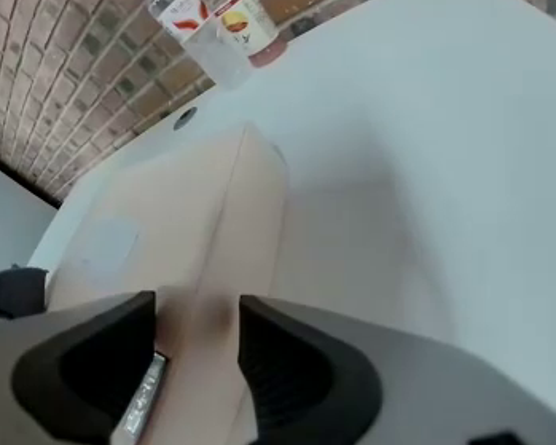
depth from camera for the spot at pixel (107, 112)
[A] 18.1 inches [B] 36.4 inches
A
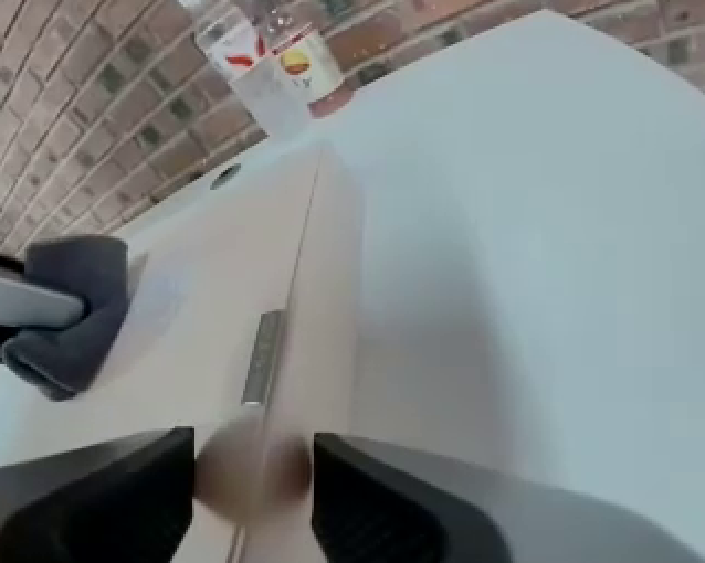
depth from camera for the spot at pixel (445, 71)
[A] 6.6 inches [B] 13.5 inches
B
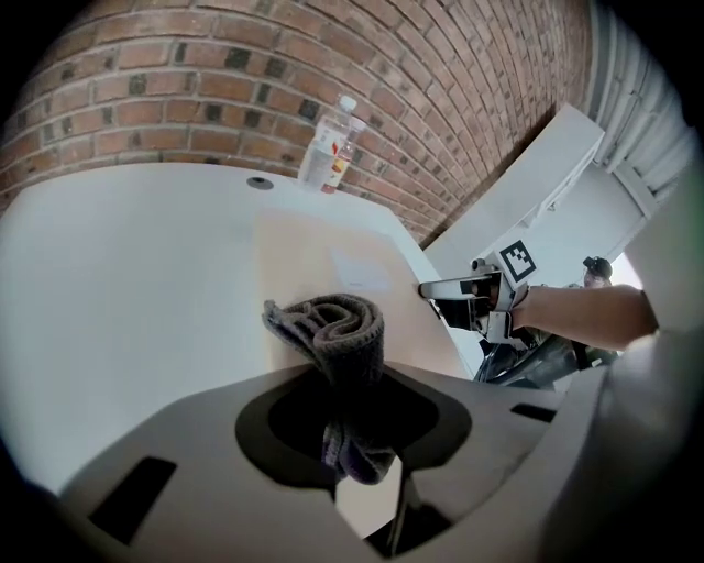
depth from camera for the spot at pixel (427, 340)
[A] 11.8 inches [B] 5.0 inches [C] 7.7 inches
C
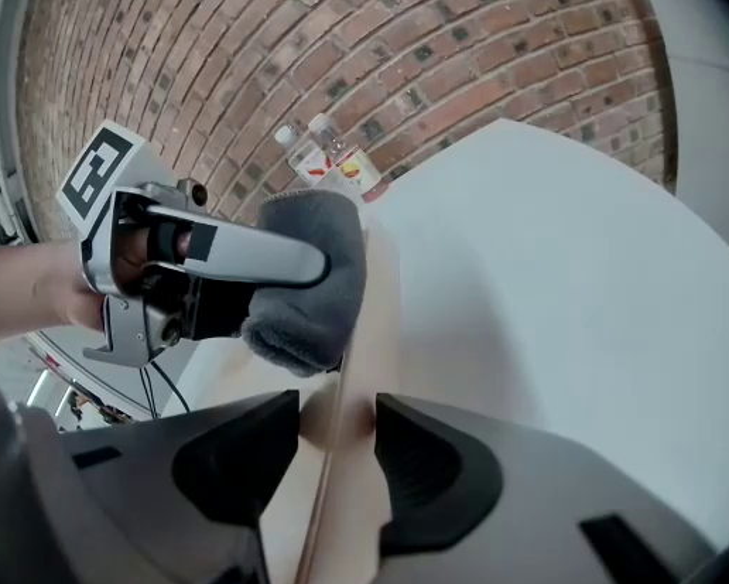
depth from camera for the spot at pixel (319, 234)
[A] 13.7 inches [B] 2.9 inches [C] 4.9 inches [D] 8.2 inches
C
